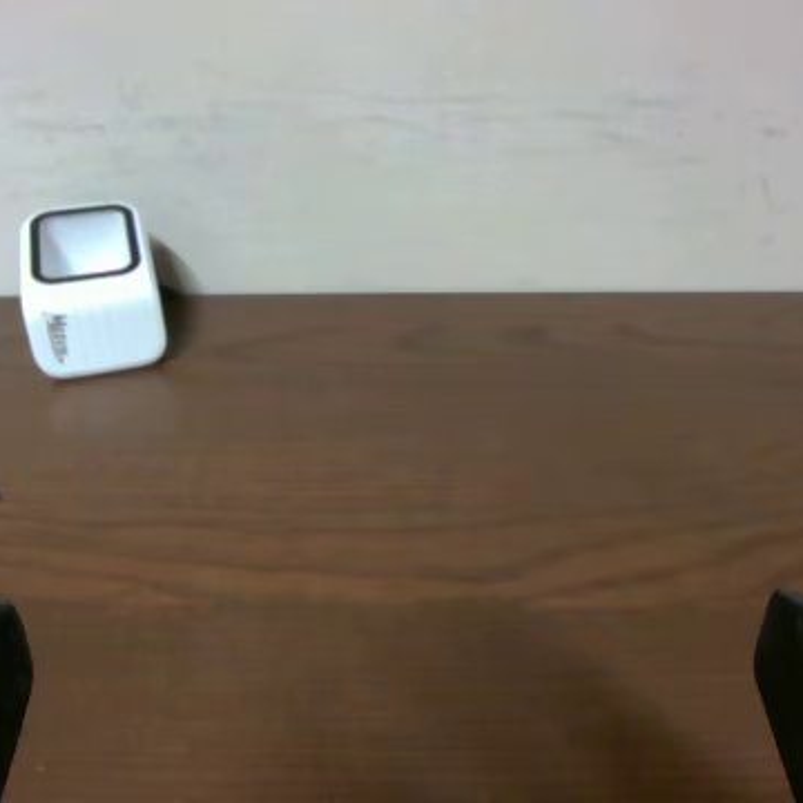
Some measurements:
To grasp the scanner, the gripper must open about 8.7 cm.
